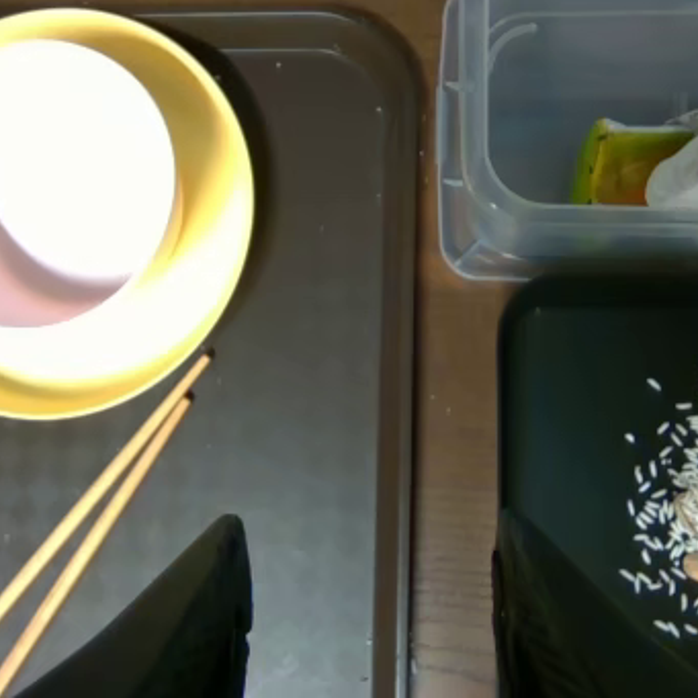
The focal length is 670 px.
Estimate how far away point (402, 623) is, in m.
0.287
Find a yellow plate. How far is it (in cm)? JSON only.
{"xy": [181, 308], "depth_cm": 30.1}
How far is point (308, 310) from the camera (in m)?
0.302
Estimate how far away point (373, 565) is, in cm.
29.1
